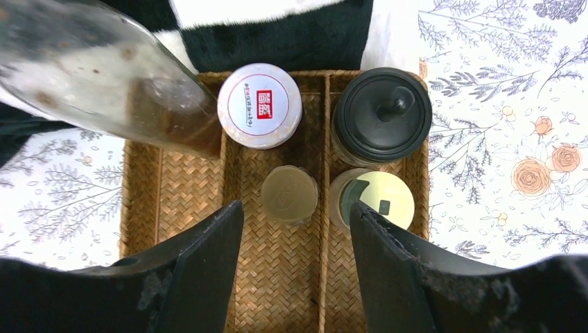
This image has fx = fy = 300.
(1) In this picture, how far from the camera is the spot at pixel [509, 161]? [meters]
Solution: 0.301 m.
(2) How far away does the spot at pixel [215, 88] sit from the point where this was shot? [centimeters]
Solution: 26.0 cm.
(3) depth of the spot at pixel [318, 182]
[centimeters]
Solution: 30.2 cm.
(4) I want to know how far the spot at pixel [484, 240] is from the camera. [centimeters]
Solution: 29.6 cm.
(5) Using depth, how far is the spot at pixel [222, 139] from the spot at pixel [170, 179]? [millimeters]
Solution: 99 mm.
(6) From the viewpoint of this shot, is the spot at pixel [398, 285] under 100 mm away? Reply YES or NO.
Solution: YES.
